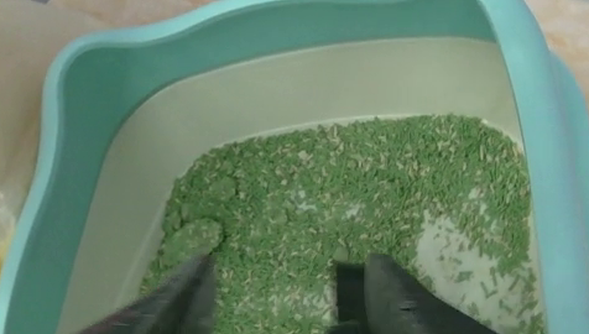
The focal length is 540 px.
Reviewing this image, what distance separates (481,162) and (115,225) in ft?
0.897

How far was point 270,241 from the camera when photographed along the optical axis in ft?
1.357

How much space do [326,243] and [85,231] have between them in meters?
0.170

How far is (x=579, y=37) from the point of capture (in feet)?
1.352

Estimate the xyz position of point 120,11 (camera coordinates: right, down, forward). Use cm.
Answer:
(-19.8, -17.7, 62.3)

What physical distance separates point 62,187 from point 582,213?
0.280m

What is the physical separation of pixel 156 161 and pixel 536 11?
1.093 feet

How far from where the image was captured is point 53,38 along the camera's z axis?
33.0 centimetres

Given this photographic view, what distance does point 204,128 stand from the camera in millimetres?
443

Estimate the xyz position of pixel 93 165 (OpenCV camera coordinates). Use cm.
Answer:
(-13.9, -0.1, 37.5)

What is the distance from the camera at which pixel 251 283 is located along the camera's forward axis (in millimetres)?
403

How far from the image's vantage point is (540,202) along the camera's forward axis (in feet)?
0.676

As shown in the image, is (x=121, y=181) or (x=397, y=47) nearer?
(x=397, y=47)

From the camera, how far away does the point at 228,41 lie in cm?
34.8

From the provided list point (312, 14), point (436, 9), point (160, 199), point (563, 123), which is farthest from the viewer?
point (160, 199)

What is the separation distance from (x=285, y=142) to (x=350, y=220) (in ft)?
0.297

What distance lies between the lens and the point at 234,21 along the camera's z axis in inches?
12.65

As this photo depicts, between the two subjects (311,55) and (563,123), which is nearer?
(563,123)

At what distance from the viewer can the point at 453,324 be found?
0.091m

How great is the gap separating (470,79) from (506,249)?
11.7 centimetres

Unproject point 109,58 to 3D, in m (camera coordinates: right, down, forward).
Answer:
(-0.112, -0.066, 0.331)

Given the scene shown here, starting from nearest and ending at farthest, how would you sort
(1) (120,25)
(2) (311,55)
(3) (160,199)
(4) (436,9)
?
(4) (436,9), (2) (311,55), (3) (160,199), (1) (120,25)

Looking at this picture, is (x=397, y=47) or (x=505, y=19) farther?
(x=397, y=47)
